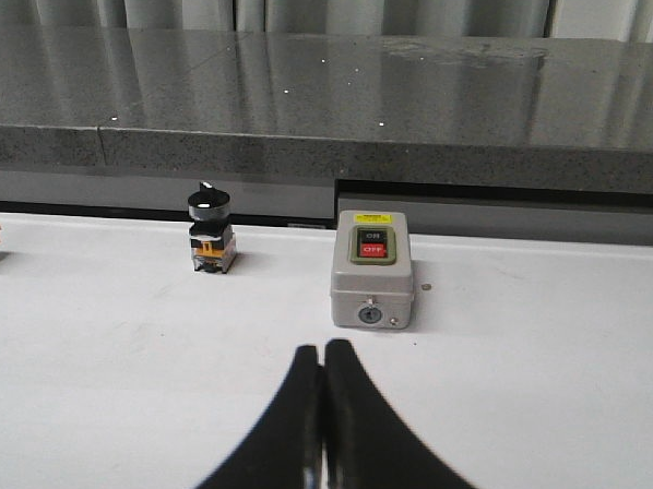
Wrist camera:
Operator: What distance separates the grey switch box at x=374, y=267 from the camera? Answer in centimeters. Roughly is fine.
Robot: 38 cm
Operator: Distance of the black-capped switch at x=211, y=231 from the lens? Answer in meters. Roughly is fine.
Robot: 0.44 m
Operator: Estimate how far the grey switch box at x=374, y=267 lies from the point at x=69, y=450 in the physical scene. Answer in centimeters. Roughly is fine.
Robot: 22 cm
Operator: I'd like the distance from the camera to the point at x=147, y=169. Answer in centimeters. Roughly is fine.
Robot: 51 cm
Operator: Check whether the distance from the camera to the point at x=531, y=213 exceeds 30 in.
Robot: No
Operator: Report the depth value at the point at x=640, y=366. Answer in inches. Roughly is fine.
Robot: 14 in
